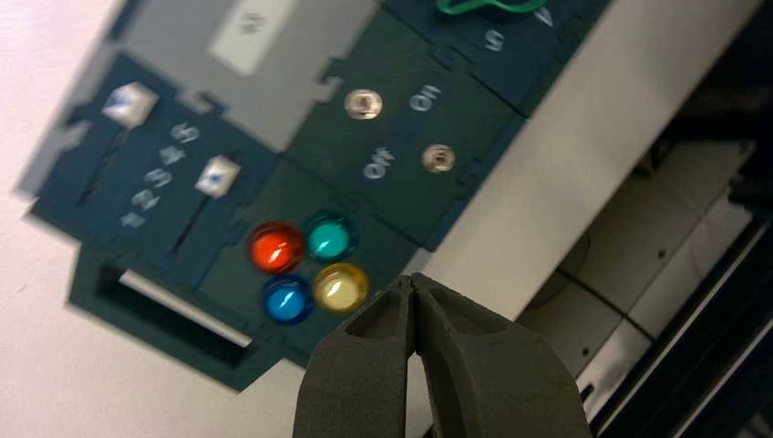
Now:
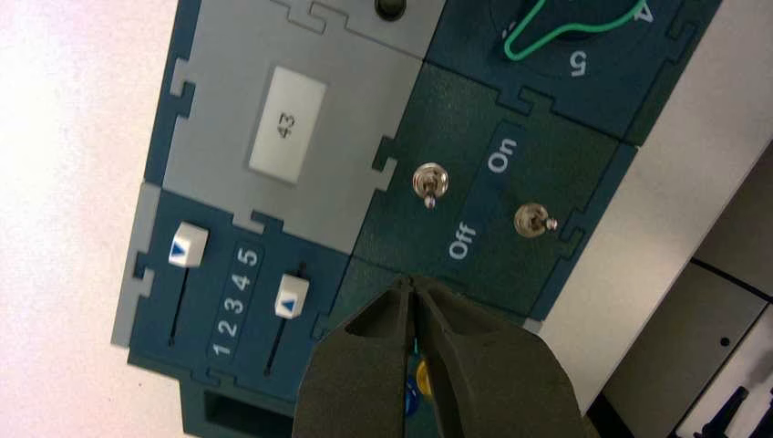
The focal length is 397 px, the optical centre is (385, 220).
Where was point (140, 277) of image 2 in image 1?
[71, 128]
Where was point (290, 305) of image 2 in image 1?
[218, 179]
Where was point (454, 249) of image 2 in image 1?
[369, 169]
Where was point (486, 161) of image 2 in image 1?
[411, 99]
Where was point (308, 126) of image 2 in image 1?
[270, 29]
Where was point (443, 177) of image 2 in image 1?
[375, 104]
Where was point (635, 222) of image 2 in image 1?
[525, 214]
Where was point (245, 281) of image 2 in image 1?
[181, 154]
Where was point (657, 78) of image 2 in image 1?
[547, 69]
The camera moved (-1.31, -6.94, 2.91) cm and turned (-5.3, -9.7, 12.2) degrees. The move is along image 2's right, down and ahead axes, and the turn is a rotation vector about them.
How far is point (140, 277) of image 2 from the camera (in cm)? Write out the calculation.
Match in image 1: (71, 128)
Lens distortion: small
Without the rotation = (71, 128) rotated by (5.3, 9.7, -12.2) degrees = (149, 157)
Shift in y = 157 - 277 = -120 px
Pixels from centre = 157 - 220 = -63 px
Depth = (focal length * move down - pixels from centre * move ahead) / shift = (397 * (-6.94) - (-63) * 2.91) / (-120) = (-2755.18 - (-183.33)) / (-120) = -2571.85 / (-120) = 21.4 cm
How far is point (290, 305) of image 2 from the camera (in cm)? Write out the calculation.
Match in image 1: (218, 179)
Lens distortion: small
Without the rotation = (218, 179) rotated by (5.3, 9.7, -12.2) degrees = (283, 173)
Shift in y = 173 - 305 = -132 px
Pixels from centre = 173 - 220 = -47 px
Depth = (focal length * move down - pixels from centre * move ahead) / shift = (397 * (-6.94) - (-47) * 2.91) / (-132) = (-2755.18 - (-136.77)) / (-132) = -2618.41 / (-132) = 19.8 cm
